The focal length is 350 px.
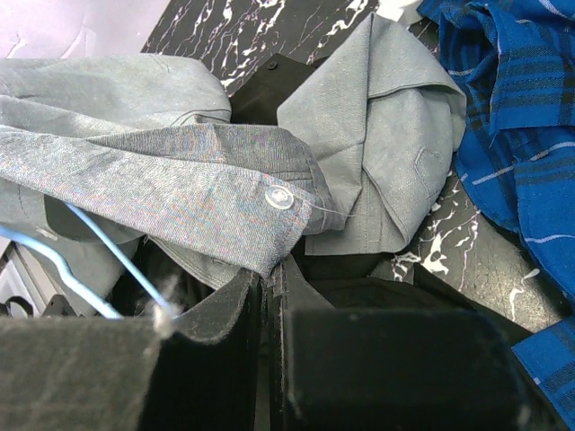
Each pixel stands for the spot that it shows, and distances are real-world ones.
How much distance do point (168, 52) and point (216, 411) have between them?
0.628m

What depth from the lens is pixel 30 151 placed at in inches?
5.74

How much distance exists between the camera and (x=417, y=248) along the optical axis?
288mm

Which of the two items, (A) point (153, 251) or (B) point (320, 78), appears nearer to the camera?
(B) point (320, 78)

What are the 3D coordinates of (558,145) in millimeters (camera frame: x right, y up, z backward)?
(181, 49, -235)

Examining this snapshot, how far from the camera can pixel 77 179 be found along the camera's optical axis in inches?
5.41

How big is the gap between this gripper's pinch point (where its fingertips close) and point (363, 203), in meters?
0.168

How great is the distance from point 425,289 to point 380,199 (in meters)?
0.078

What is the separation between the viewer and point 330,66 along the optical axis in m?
0.299

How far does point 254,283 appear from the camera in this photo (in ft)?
0.352

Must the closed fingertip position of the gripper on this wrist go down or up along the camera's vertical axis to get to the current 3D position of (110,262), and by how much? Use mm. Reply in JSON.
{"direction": "down", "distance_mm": 36}

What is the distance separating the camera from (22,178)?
141 mm

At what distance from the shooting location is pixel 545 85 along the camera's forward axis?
0.219 meters

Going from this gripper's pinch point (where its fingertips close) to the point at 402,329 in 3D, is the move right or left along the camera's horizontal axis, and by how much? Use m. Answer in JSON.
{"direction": "right", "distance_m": 0.019}

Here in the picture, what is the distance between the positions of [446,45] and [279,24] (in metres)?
0.256

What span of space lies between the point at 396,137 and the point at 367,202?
0.057 meters

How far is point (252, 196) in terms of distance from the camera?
0.132 metres

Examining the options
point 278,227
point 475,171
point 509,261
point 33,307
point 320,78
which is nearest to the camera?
point 278,227

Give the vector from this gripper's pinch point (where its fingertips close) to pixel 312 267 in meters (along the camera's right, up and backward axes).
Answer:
(0.029, -0.025, -0.154)

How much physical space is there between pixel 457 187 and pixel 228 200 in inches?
8.87

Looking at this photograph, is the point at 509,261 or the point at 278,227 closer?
the point at 278,227

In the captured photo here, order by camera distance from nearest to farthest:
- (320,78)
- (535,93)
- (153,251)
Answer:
(535,93)
(320,78)
(153,251)

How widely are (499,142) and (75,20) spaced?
0.646m

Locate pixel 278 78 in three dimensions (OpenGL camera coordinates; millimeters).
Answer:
(-11, 162, -406)

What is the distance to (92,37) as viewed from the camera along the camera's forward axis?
23.34 inches

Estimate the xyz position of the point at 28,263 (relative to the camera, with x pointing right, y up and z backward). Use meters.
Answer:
(-0.452, -0.078, -0.608)
